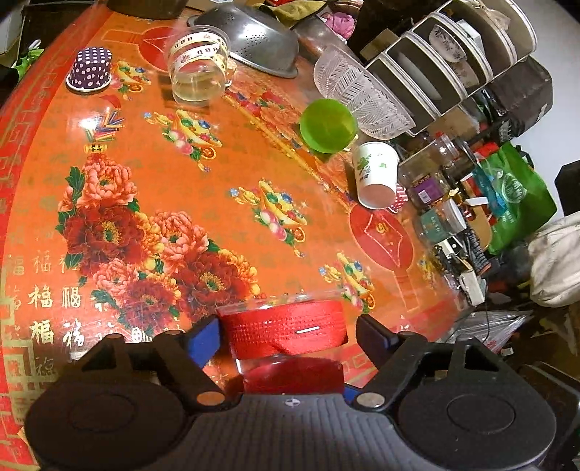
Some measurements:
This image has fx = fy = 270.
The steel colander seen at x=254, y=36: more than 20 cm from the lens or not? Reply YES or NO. YES
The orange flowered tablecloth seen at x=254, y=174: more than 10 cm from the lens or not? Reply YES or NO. YES
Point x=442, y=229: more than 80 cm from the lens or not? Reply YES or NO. NO
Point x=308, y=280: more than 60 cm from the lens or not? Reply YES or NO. NO
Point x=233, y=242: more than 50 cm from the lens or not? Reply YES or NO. NO
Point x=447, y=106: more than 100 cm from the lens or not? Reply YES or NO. NO
